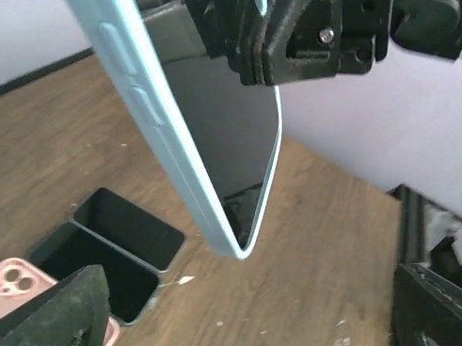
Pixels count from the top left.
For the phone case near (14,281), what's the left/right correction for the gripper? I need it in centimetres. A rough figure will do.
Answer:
Close to 26 centimeters left.
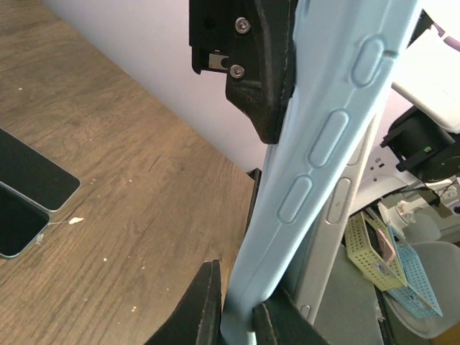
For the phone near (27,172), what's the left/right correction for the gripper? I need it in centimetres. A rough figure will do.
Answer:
Close to 28 centimeters left.
